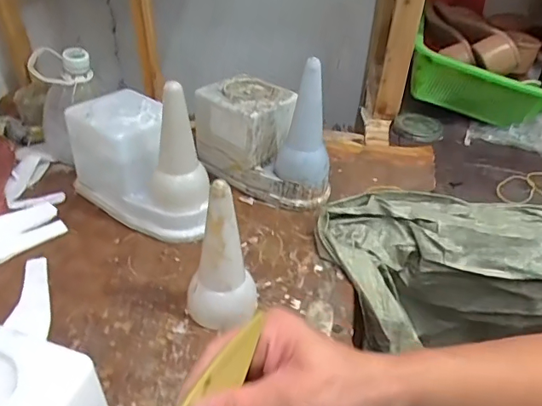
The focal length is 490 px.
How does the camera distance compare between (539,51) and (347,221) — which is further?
(539,51)

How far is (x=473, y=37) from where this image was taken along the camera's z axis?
0.81 metres

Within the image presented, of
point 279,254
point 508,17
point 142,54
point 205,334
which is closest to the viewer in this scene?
point 205,334

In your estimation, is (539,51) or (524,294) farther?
(539,51)

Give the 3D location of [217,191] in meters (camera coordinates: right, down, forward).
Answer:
(-0.045, -0.009, 0.411)

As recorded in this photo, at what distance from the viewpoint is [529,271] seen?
1.877 ft

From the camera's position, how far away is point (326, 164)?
24.42 inches

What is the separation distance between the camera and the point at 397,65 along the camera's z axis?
795 millimetres

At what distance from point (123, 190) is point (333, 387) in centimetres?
39.5

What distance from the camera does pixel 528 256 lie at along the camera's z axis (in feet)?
1.89

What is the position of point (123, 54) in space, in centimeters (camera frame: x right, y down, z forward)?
(-36.7, -37.0, 121.7)

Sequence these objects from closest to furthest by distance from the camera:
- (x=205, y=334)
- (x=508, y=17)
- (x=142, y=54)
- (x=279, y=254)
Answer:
1. (x=205, y=334)
2. (x=279, y=254)
3. (x=142, y=54)
4. (x=508, y=17)

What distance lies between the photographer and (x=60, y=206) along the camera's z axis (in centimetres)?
61.8

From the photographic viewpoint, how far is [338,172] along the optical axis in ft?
2.32

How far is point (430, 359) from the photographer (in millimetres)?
322

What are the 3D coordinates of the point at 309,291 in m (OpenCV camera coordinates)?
(0.041, 0.094, 0.516)

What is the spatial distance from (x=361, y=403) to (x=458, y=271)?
13.75 inches

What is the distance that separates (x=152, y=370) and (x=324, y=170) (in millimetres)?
322

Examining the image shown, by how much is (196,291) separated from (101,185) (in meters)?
0.23

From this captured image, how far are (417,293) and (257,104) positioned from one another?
31.5 cm

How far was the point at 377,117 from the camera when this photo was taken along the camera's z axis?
33.58 inches

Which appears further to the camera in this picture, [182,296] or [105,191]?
[105,191]

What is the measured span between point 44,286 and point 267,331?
1.074 feet
